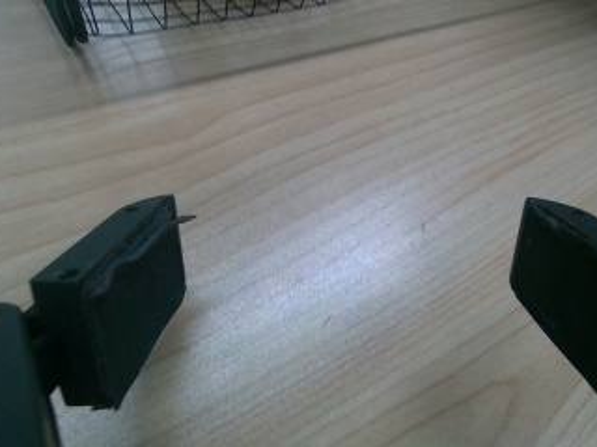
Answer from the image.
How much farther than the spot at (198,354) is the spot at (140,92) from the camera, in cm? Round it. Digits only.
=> 5
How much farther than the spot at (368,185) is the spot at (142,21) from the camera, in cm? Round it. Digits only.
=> 3
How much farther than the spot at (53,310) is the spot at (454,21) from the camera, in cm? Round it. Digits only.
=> 16
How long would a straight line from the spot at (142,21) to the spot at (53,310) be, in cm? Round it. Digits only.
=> 15
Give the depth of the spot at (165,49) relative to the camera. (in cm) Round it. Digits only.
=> 17
